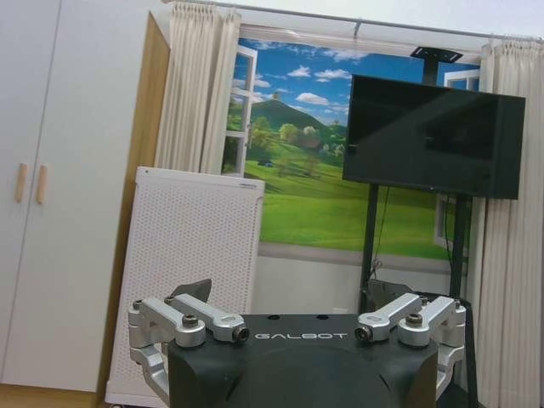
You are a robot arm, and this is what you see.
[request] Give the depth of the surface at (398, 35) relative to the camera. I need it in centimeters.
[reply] I'd estimate 195.9 cm.
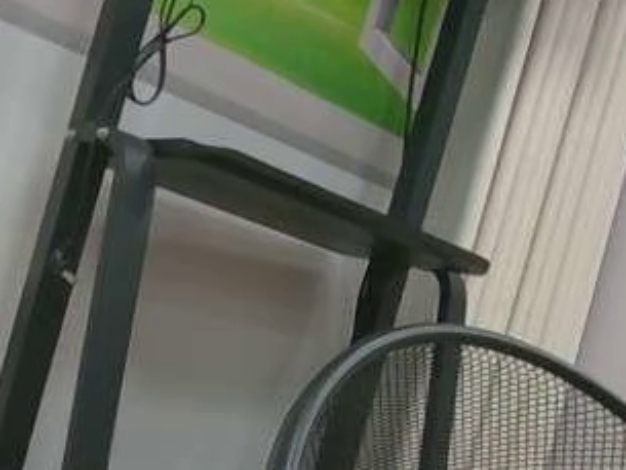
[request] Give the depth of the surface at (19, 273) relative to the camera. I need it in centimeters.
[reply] I'd estimate 95.5 cm.
